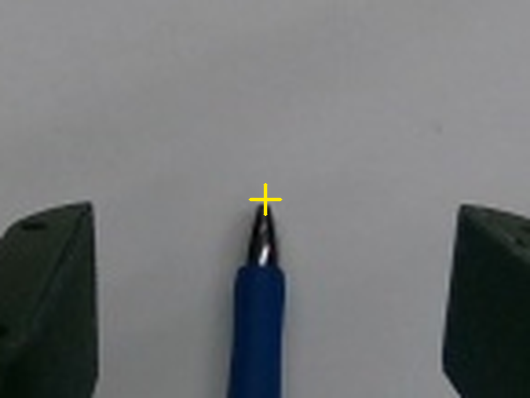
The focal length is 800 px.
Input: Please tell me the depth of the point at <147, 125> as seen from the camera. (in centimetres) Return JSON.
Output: {"result_cm": 19.9}
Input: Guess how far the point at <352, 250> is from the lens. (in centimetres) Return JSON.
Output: {"result_cm": 19.3}
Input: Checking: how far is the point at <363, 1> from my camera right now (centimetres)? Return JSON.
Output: {"result_cm": 22.1}
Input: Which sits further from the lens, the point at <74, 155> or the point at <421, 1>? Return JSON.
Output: {"result": "point at <421, 1>"}
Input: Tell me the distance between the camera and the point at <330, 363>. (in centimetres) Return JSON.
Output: {"result_cm": 18.2}
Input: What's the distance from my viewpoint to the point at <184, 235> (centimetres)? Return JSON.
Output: {"result_cm": 19.0}
